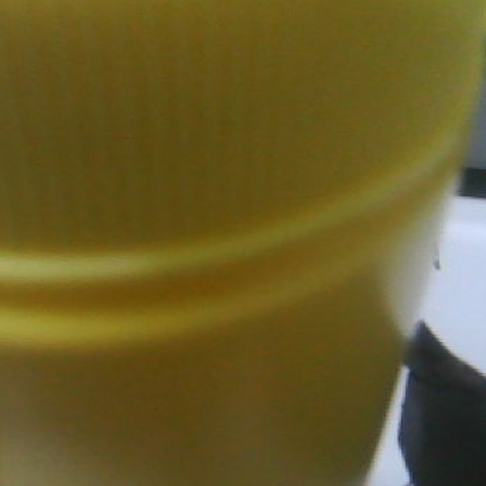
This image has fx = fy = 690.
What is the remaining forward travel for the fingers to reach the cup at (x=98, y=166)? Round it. About 5 cm.
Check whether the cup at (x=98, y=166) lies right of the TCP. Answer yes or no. No.
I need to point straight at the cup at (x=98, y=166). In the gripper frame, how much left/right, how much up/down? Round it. 2 cm to the left / 3 cm up.
